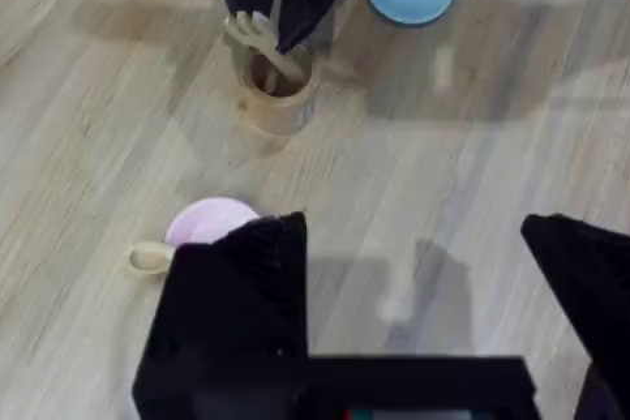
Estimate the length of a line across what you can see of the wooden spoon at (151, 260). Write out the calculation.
Real span ~ 2.4 cm
Edges: (151, 241), (151, 274)
Span in the image = 274 - 241 = 33 px
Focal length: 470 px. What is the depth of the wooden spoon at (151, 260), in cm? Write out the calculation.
Depth = focal length * real span / span in the image = 470 * 2.4 / 33 = 34.2 cm
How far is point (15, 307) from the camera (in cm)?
34.6
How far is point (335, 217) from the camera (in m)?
0.38
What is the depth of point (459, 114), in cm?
40.3
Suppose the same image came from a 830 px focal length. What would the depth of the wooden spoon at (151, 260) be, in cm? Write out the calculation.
Depth = focal length * real span / span in the image = 830 * 2.4 / 33 = 60.4 cm
